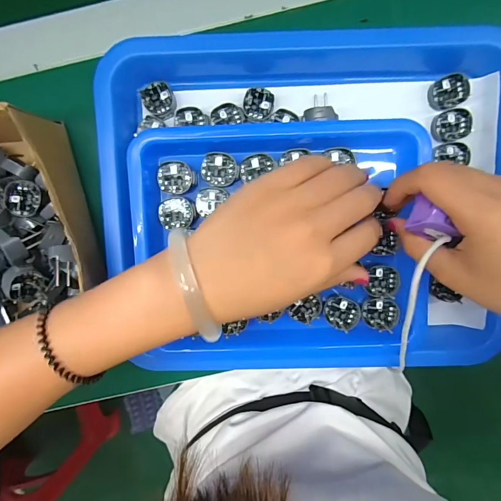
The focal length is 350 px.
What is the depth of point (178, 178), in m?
0.262
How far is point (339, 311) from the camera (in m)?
0.274
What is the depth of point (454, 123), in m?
0.283
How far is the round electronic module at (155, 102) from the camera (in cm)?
28.8
